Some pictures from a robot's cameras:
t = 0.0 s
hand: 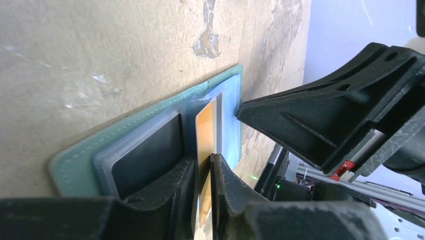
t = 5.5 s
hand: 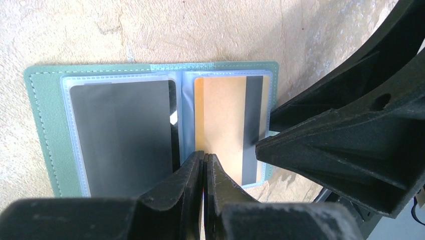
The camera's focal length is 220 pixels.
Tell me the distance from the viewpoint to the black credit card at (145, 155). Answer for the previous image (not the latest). 10.9 cm.
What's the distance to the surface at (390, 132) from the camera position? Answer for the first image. It's roughly 14.5 cm from the lens.
